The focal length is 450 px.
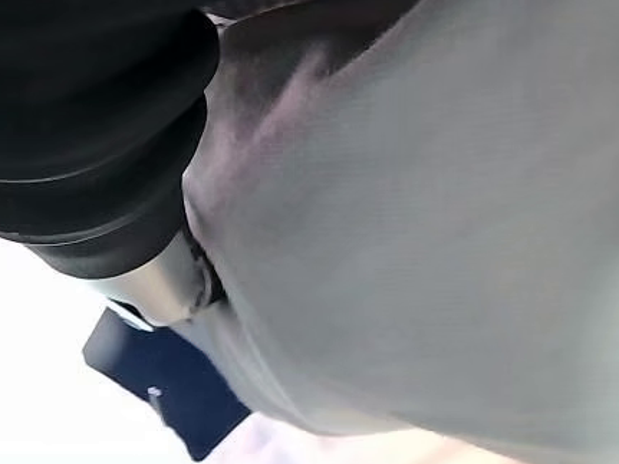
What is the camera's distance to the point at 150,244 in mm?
80

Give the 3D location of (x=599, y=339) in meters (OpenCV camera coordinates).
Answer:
(0.038, 0.014, 0.063)

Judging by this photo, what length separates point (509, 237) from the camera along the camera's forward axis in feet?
0.211

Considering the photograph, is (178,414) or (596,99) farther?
(178,414)

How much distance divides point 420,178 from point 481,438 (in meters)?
0.051

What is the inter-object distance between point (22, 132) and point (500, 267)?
0.061m

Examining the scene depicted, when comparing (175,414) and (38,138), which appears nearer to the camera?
(38,138)

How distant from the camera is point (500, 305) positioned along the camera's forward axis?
0.219 feet

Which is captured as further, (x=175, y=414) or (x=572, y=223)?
(x=175, y=414)

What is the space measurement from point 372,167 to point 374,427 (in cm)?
7.2

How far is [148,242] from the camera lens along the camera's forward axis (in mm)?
79

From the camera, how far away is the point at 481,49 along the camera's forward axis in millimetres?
58

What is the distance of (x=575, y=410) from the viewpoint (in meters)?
0.067

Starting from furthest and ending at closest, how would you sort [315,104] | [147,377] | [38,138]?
[147,377] → [315,104] → [38,138]

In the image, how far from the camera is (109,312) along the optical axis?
12.4 centimetres

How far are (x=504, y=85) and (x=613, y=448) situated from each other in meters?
0.053

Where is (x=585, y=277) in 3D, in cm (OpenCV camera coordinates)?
(3.6, 0.6, 6.3)

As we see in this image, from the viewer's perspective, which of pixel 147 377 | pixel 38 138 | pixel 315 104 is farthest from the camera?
pixel 147 377

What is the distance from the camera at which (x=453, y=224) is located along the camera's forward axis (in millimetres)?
66

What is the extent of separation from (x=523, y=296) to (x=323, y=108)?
0.038m

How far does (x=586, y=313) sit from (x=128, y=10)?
65 mm

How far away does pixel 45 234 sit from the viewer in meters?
0.060

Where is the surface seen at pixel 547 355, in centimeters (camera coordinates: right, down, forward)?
(3.4, 1.8, 6.7)
